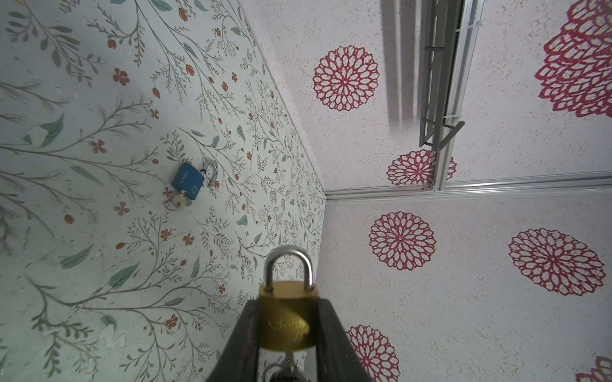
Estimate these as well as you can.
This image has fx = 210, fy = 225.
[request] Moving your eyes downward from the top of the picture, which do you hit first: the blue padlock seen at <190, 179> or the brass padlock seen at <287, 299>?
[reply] The blue padlock.
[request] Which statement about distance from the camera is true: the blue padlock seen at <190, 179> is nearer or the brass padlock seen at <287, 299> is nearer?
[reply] The brass padlock is nearer.
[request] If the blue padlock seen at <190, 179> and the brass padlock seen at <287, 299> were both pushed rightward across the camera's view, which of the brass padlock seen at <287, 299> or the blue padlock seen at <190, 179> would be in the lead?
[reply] The brass padlock.
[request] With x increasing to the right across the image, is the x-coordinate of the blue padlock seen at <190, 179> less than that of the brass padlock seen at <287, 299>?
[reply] Yes.
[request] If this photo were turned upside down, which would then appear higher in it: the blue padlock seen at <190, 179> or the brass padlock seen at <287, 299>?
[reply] The brass padlock.
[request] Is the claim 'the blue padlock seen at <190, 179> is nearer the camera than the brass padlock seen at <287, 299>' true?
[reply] No.
